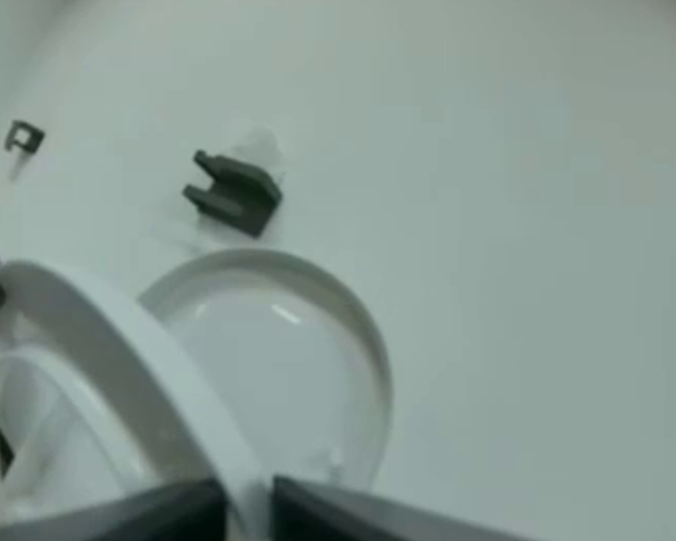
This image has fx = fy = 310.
Of the surface at [92, 191] and the surface at [513, 247], is the latter farther from the camera? Answer yes or no.
no
How long would a straight line from the surface at [341, 452] to the surface at [77, 173] be, in m? Round it. Reply in plain English.
Around 1.05 m, point to point.
Estimate the camera's range to the surface at [488, 86]. In m, please. Round it. Reply in plain English.
Depth: 0.60 m.
How far is the surface at [322, 440] from me, looking through this camera, in m? Round it. Reply in plain English.
0.29 m or so.
